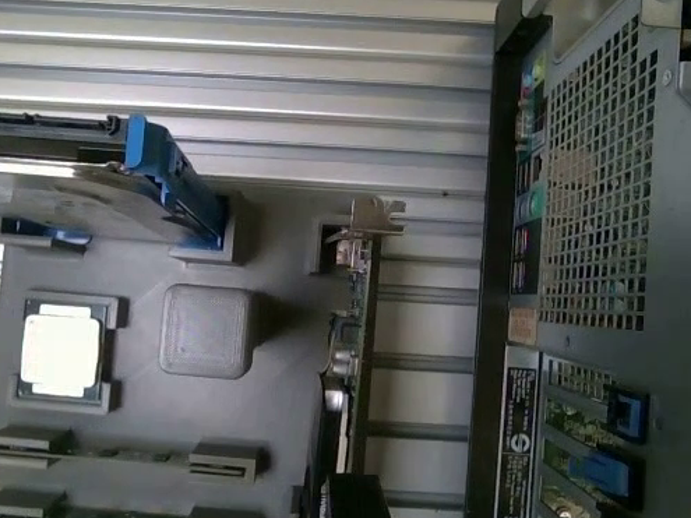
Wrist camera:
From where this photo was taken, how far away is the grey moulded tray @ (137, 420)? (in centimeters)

30.3 centimeters or so.

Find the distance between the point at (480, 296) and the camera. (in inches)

12.1 inches.

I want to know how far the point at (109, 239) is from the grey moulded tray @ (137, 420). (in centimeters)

10.6 centimeters

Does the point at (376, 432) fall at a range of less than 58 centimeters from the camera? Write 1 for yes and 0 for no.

1

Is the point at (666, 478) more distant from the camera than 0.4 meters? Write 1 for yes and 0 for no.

0

